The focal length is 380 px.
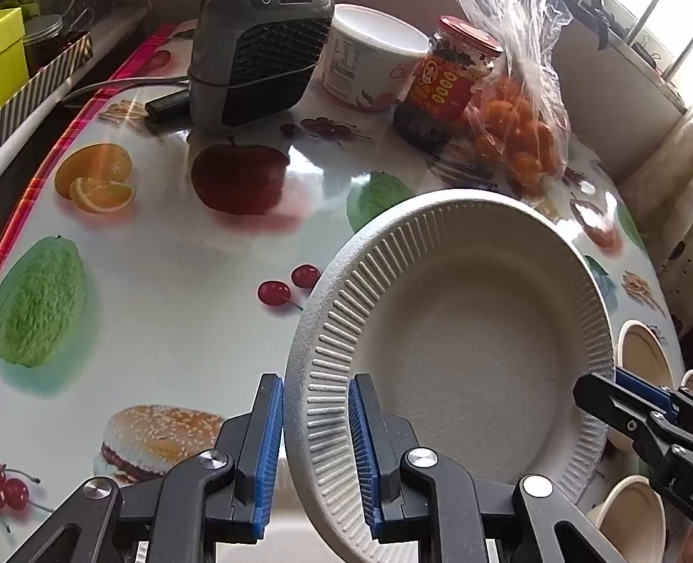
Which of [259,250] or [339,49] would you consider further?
[339,49]

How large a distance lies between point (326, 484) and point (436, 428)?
0.05m

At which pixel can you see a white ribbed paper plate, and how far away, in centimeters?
(464, 332), 15.4 centimeters

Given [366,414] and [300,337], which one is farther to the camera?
[300,337]

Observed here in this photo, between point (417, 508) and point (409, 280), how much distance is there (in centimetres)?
9.1

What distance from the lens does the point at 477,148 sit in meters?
0.39

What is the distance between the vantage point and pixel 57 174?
225 millimetres

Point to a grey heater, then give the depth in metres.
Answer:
(253, 54), 0.228 metres

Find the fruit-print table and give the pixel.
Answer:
(166, 270)

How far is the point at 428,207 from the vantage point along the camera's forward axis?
145 millimetres

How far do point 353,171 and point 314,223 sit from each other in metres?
0.07

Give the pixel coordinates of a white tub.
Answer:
[371,60]

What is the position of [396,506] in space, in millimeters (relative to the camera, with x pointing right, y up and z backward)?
(11, -46, -69)

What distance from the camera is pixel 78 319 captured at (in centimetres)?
18.6

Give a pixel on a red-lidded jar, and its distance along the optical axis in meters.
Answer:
(445, 85), 0.311 meters

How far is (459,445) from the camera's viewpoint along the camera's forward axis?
0.14 m

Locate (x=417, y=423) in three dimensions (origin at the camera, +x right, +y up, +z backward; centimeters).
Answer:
(2.8, -5.4, -13.8)

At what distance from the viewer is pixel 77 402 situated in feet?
0.54

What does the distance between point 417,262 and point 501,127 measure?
313 millimetres

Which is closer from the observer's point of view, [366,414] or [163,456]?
[366,414]

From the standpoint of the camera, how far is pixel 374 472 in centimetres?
7.5

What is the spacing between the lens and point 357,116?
1.216 feet
